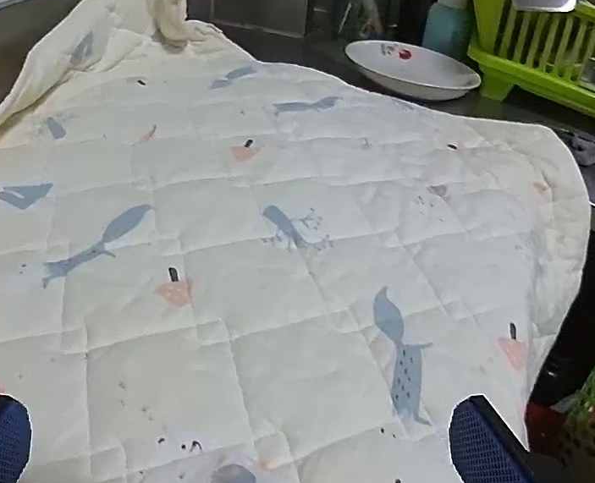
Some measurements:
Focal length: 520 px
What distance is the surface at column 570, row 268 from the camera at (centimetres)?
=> About 46.5 cm
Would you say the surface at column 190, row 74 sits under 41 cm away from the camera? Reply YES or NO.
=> NO
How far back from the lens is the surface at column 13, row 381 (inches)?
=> About 9.0 in
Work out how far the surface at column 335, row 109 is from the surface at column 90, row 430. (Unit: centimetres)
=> About 41.1 cm
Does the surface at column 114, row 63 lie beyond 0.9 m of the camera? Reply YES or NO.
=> NO
